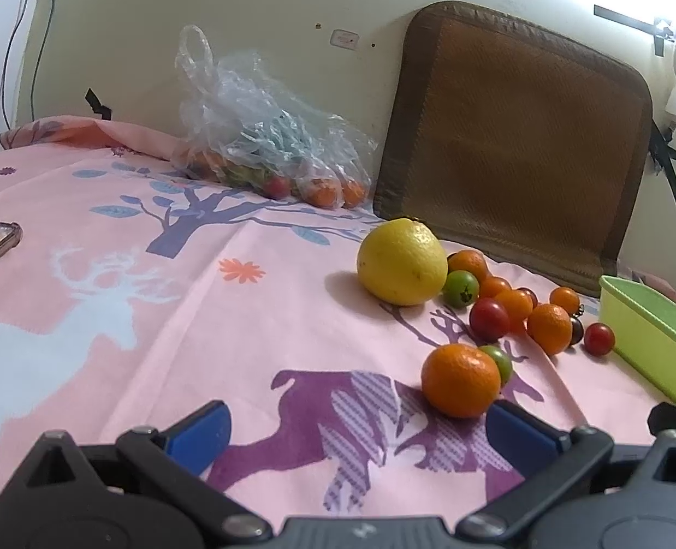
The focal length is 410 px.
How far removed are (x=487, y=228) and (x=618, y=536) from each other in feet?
1.68

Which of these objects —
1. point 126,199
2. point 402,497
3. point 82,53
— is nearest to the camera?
point 402,497

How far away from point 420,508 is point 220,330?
0.423ft

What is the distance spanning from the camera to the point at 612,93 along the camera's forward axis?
0.43 metres

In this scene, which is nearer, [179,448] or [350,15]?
[179,448]

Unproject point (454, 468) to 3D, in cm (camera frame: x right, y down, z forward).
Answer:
(4.9, 8.3, 15.5)

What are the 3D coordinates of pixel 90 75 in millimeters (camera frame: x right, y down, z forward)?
(-392, -322, 500)

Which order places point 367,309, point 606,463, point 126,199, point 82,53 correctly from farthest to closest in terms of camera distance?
point 82,53 > point 126,199 > point 367,309 > point 606,463

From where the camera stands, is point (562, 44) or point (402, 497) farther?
point (562, 44)

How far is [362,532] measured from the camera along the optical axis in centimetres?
5.8

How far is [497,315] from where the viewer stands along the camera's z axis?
0.26 meters

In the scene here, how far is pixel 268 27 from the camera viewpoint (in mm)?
467

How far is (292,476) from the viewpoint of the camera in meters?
0.14

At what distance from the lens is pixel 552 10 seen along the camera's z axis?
41.4cm

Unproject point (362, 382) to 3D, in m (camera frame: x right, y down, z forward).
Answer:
(0.012, 0.052, 0.193)

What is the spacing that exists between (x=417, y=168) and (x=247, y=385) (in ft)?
1.36

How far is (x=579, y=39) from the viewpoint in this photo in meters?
0.42

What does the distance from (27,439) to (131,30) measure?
59.1 centimetres

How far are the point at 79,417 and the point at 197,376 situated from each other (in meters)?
0.06

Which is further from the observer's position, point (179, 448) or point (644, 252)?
point (644, 252)

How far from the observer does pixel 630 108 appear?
0.43 metres

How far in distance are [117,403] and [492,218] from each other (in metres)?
0.50

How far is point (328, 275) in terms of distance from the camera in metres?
0.29
